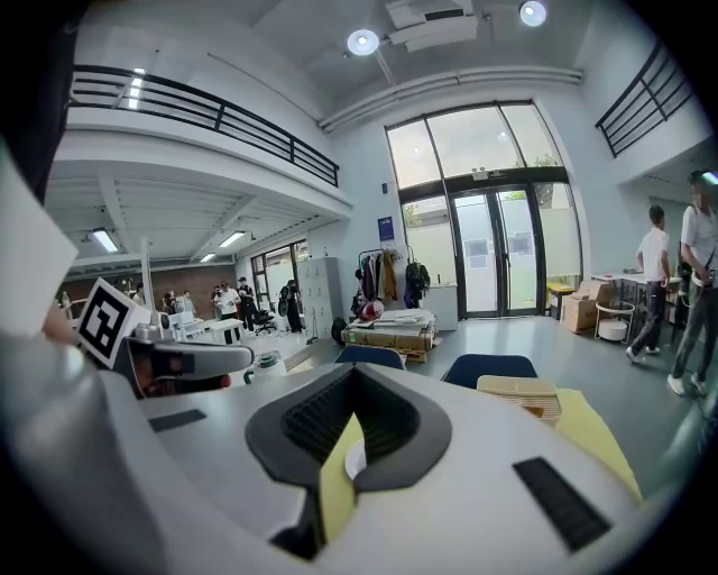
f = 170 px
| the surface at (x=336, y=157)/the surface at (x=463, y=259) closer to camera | The surface at (x=463, y=259) |
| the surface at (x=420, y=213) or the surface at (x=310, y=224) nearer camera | The surface at (x=420, y=213) |
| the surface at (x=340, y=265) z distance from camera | 392 centimeters |
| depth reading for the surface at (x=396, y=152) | 318 centimeters |
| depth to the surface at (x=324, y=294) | 369 centimeters |
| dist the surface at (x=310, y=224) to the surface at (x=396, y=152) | 267 centimeters |
